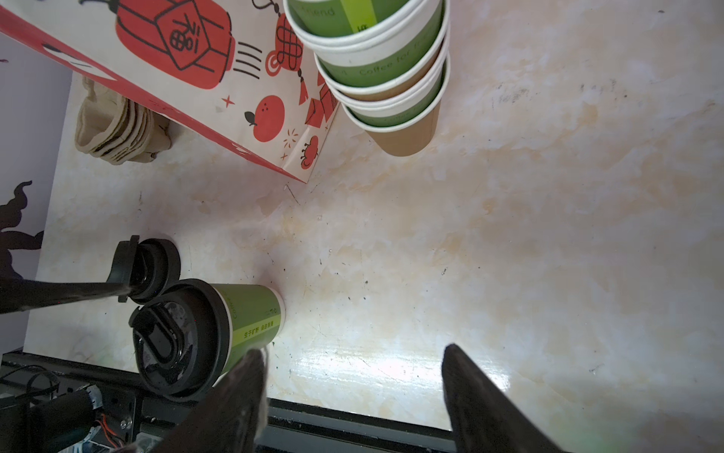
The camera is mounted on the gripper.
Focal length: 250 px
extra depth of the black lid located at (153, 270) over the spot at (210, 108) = 17.8 cm.
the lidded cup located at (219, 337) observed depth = 20.4 cm.
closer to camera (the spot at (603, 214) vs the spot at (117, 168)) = The spot at (603, 214).
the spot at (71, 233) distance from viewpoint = 48.3 cm.
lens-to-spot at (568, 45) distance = 24.4 cm.
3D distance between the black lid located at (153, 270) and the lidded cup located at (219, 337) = 22.4 cm.
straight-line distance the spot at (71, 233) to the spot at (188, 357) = 50.5 cm.
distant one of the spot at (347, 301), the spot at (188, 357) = The spot at (347, 301).
